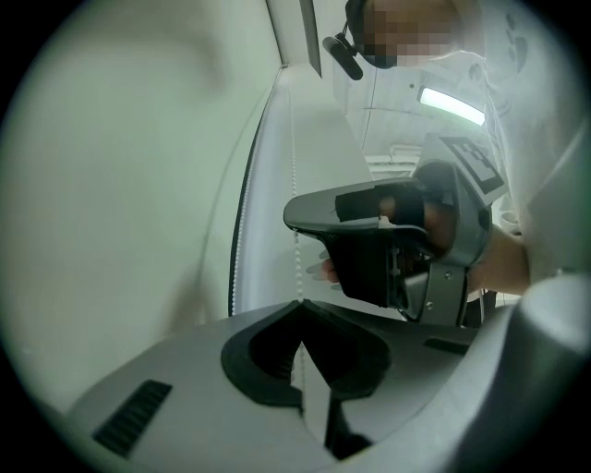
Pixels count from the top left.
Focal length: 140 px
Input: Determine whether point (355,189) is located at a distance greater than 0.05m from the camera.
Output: yes
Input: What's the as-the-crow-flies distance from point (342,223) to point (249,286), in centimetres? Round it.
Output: 15cm
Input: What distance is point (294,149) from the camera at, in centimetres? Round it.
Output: 25cm
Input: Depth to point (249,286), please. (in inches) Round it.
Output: 7in
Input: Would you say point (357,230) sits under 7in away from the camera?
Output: yes
